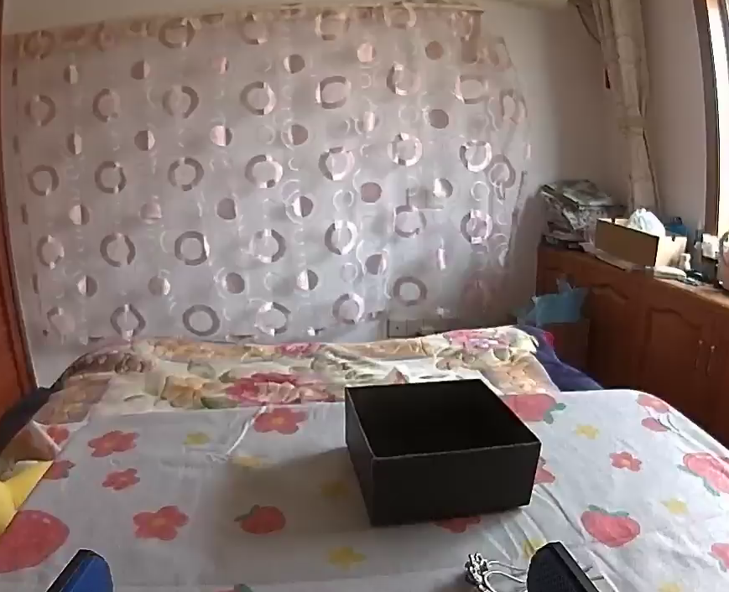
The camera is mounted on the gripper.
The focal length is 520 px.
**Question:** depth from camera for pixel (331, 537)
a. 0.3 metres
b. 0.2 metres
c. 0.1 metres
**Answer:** a

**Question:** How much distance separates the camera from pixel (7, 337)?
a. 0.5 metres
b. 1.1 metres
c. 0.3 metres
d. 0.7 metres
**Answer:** b

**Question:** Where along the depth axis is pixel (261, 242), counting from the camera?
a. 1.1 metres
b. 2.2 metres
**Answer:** b

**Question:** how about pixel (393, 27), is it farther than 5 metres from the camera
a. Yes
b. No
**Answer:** b

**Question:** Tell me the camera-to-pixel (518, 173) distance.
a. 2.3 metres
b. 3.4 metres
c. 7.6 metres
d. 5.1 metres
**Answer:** a

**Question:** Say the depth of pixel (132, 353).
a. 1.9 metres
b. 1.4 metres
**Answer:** b

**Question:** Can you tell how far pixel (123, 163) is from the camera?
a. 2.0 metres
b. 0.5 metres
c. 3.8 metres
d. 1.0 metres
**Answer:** a

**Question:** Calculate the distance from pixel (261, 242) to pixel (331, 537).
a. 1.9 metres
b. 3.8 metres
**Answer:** a

